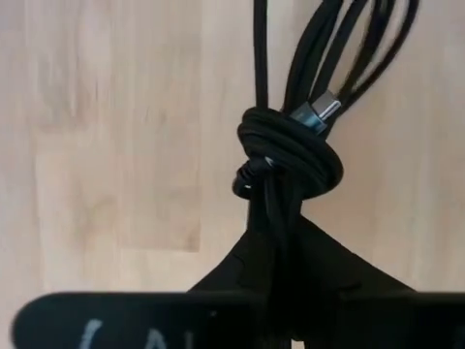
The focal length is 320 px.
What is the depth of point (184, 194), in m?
0.162
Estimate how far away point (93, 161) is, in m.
0.162
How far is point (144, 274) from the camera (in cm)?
16.8
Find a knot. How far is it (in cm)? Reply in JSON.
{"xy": [285, 149], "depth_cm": 9.7}
